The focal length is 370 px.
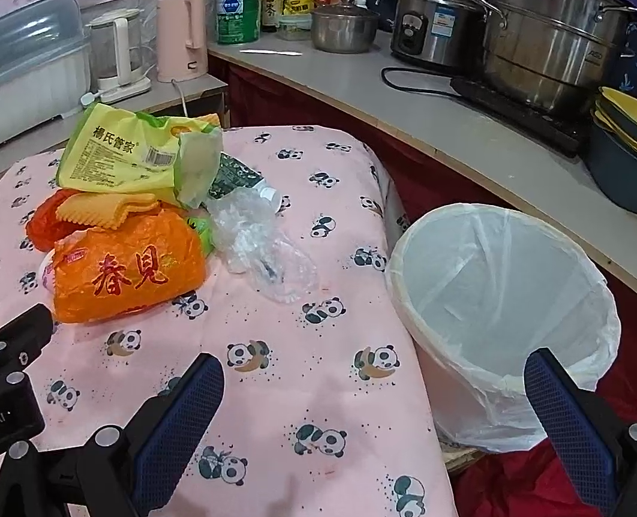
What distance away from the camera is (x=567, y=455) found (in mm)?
67

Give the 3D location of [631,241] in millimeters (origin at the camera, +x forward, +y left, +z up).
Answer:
(364, -410, 22)

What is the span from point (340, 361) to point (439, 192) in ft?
1.271

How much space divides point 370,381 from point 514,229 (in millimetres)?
282

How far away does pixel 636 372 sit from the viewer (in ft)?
1.391

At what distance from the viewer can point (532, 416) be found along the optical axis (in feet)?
0.876

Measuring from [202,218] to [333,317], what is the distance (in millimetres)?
192

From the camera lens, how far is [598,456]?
5.4cm

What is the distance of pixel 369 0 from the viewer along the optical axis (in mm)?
1080

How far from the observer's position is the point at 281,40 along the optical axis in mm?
959

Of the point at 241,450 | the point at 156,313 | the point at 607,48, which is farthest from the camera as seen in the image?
the point at 607,48

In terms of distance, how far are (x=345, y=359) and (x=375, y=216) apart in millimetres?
184

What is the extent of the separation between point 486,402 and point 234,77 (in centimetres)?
102.4

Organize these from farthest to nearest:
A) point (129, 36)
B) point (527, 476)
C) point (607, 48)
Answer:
point (129, 36)
point (527, 476)
point (607, 48)

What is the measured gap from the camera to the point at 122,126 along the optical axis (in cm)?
33.2

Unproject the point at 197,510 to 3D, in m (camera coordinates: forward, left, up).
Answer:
(0.196, 0.087, -0.164)

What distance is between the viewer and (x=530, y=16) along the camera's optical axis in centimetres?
44.5

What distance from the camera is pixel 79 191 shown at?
33.1cm

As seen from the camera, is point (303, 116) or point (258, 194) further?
point (303, 116)

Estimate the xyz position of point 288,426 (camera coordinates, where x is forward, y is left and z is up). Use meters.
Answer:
(0.245, 0.024, -0.118)

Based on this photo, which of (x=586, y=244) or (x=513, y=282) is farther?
(x=513, y=282)

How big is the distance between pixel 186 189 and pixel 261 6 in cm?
86.2

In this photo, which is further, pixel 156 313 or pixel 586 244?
pixel 586 244
